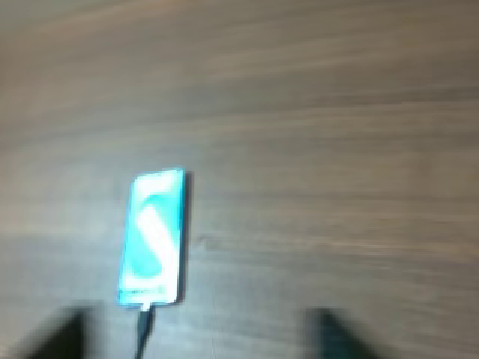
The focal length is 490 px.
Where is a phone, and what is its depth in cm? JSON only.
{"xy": [152, 265], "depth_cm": 50.0}
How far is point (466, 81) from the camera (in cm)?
44.7
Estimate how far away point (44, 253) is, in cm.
58.3
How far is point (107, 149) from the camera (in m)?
0.620
